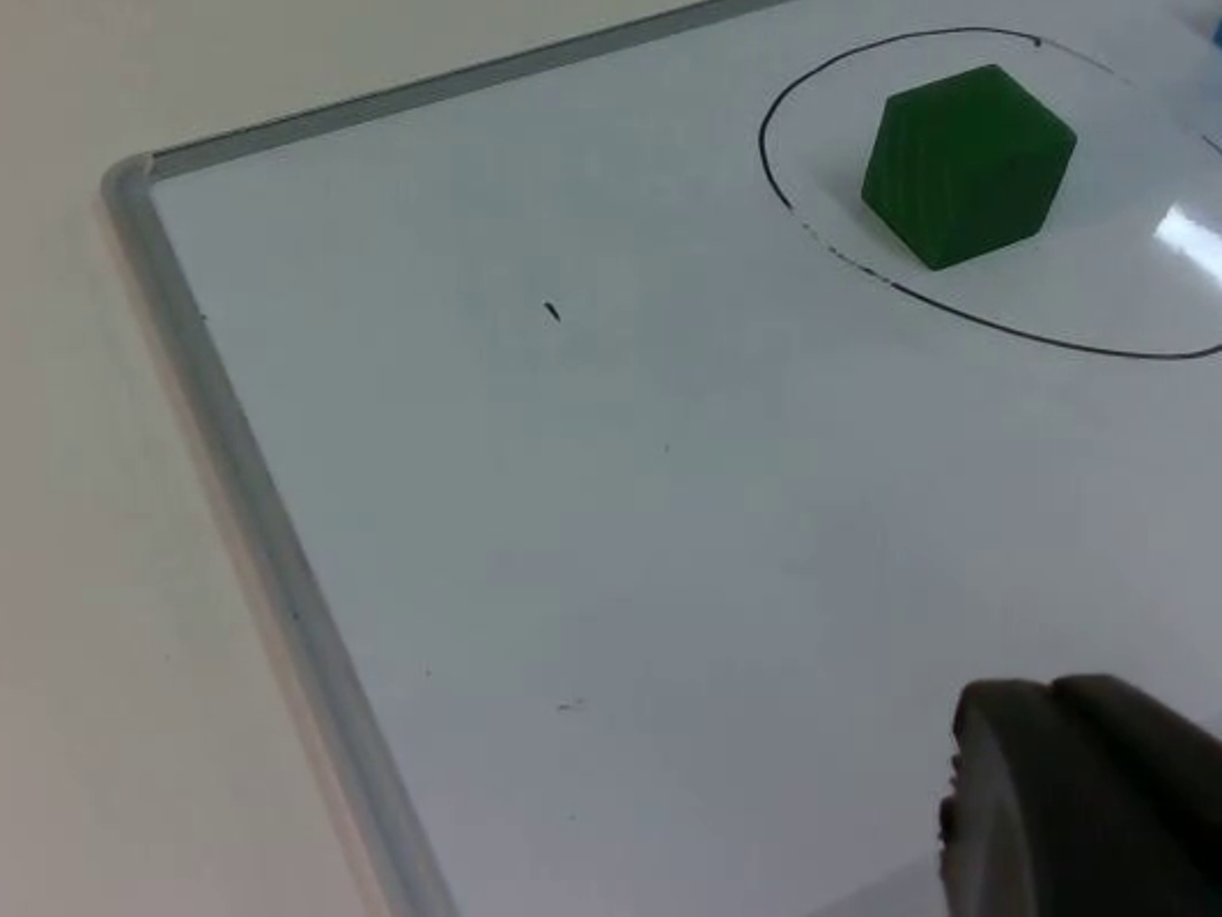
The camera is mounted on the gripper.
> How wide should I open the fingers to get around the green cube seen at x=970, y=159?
7.9 centimetres
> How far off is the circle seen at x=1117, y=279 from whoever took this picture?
53.6 centimetres
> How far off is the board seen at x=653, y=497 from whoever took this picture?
46.7 centimetres
